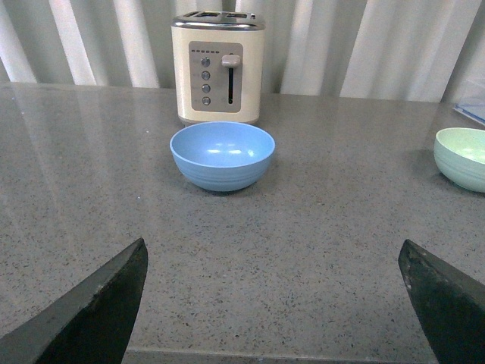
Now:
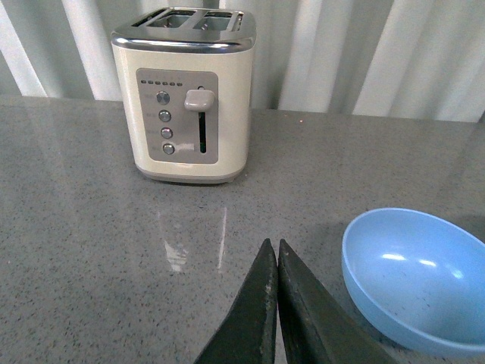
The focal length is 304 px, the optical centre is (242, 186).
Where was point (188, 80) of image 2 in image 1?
[223, 49]
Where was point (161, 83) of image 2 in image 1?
[205, 51]
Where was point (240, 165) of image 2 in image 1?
[255, 116]
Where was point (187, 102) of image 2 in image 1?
[223, 61]
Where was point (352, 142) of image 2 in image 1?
[338, 112]
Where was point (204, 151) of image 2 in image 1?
[231, 102]
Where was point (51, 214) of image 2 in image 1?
[123, 146]
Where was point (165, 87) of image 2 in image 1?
[207, 54]
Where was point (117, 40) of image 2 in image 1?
[175, 24]
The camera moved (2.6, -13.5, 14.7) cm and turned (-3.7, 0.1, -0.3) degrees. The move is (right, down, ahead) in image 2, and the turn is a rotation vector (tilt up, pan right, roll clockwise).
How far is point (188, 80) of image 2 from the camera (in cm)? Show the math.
Match in image 1: (223, 49)
Lens distortion: small
Corrected for the turn = (223, 49) rotated by (3.7, -0.1, 0.3) degrees = (223, 25)
Disparity in y = 25 - 80 = -55 px
Pixels from centre = 25 - 186 = -161 px
Depth = (focal length × move down - pixels from centre × move ahead) / disparity = (304 × (-13.5) - (-161) × 14.7) / (-55) = (-4104 - (-2366.7)) / (-55) = -1737.3 / (-55) = 31.6 cm
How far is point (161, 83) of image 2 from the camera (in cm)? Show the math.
Match in image 1: (205, 51)
Lens distortion: small
Corrected for the turn = (205, 51) rotated by (3.7, -0.1, 0.3) degrees = (204, 27)
Disparity in y = 27 - 83 = -56 px
Pixels from centre = 27 - 186 = -159 px
Depth = (focal length × move down - pixels from centre × move ahead) / disparity = (304 × (-13.5) - (-159) × 14.7) / (-56) = (-4104 - (-2337.3)) / (-56) = -1766.7 / (-56) = 31.5 cm
